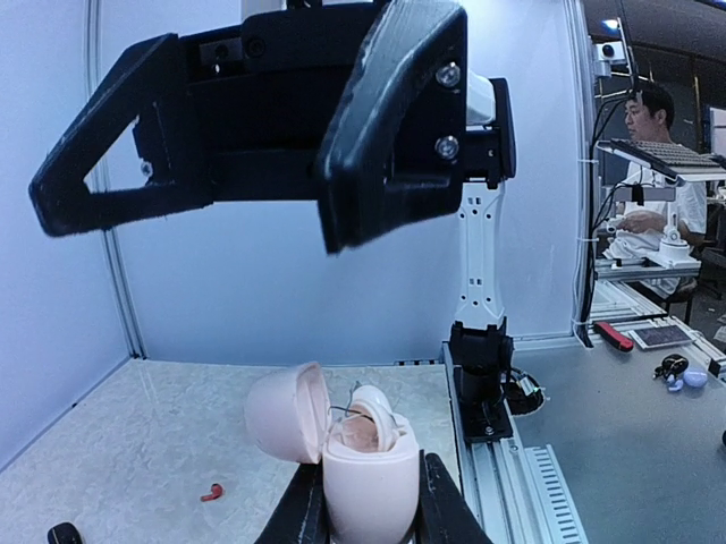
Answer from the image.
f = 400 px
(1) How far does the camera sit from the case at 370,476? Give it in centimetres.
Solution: 6.7 centimetres
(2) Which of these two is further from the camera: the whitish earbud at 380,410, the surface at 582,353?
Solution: the surface at 582,353
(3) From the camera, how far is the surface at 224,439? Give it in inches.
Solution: 21.6 inches
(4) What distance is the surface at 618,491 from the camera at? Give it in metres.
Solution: 0.364 metres
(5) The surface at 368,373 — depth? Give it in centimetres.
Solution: 72.3 centimetres
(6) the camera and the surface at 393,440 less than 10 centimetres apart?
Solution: yes
